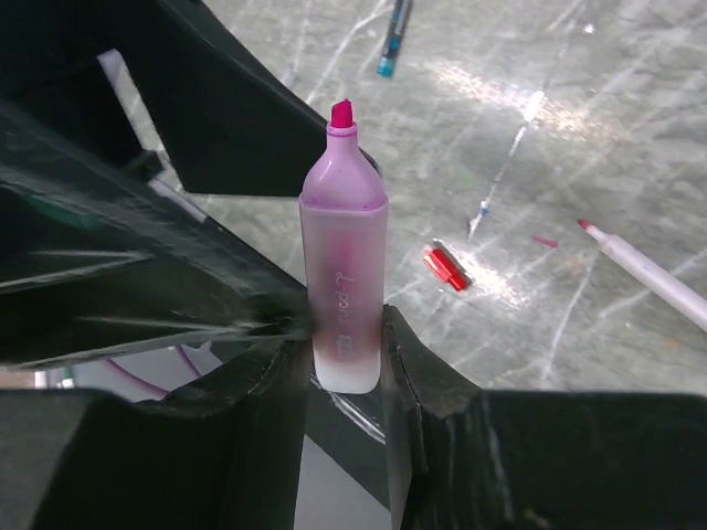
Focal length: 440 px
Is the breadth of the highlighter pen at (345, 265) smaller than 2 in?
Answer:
yes
